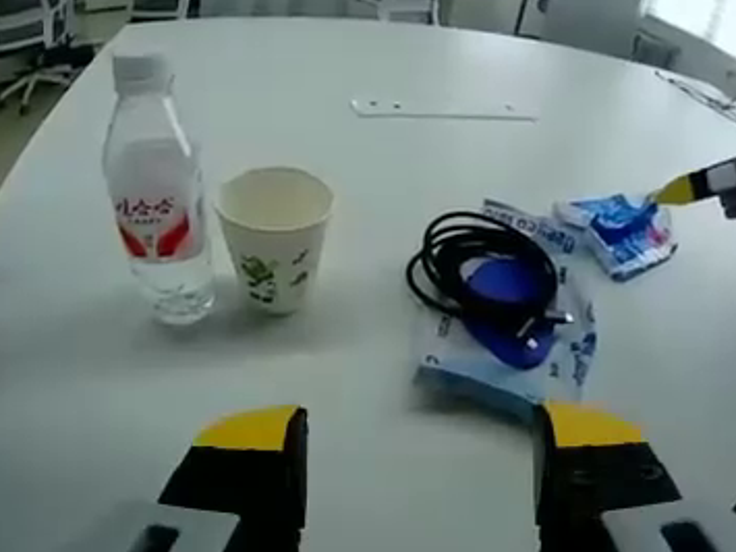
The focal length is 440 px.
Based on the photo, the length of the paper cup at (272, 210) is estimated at 9 cm.
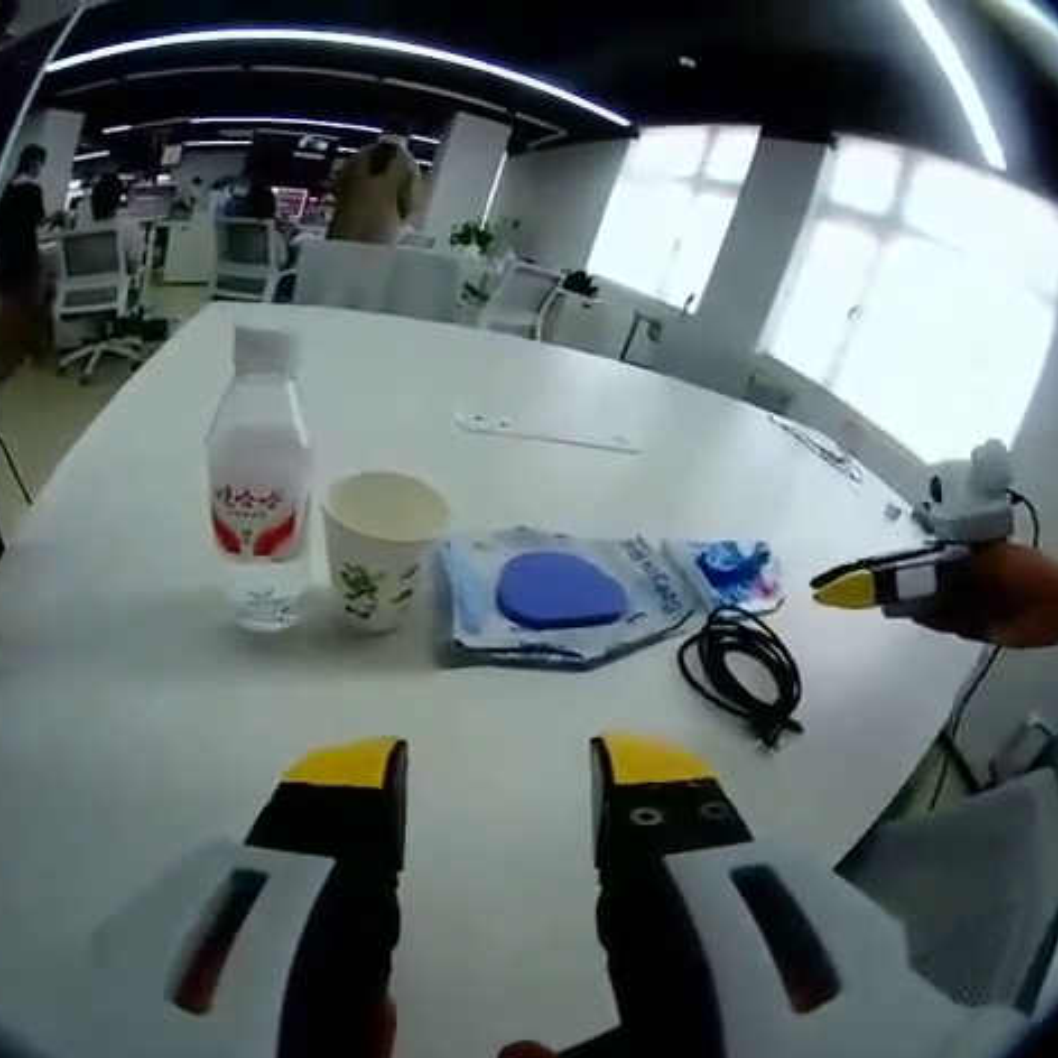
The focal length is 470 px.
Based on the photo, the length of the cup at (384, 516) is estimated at 9 cm.
